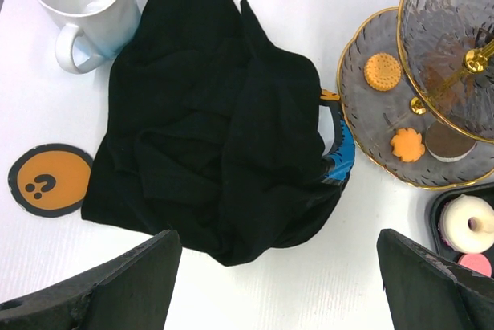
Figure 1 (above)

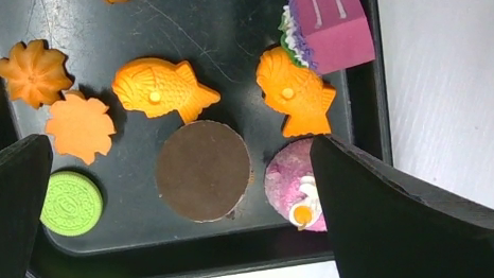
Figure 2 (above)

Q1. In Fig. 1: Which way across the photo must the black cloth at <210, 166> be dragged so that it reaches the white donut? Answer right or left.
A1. right

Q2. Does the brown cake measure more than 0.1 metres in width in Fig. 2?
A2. No.

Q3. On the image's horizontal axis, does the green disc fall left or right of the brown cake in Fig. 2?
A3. left

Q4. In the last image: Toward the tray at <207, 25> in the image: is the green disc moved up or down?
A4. up

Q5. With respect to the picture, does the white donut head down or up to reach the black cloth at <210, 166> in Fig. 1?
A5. up

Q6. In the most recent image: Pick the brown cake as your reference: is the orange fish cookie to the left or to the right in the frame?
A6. right

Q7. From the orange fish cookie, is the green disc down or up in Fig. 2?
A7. down

